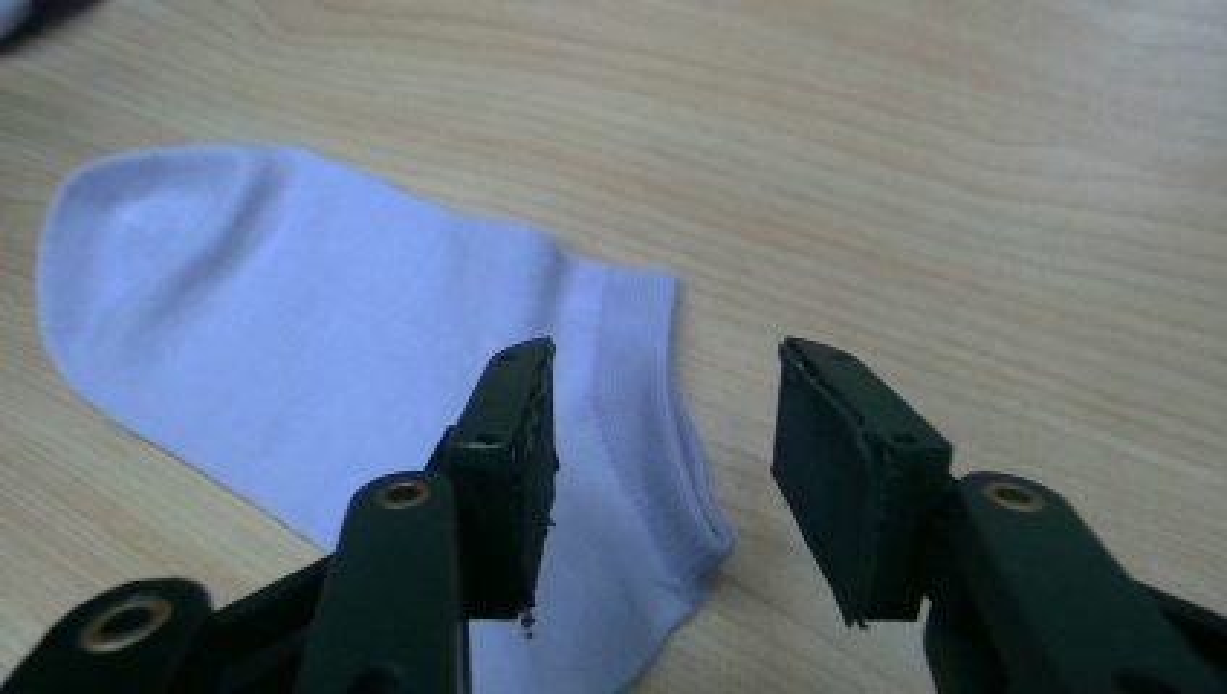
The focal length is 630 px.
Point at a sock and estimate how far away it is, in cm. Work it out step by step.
Pixel: (282, 307)
Edge pixels: (285, 522), (507, 223)
Size in the image = √((507 − 285)² + (522 − 223)²) = 372 px
Actual size ≈ 8.4 cm
Depth = focal length × actual size / size in the image = 630 × 8.4 / 372 = 14.2 cm
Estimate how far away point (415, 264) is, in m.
0.16
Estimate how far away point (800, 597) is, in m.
0.12
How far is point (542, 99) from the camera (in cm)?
18.1
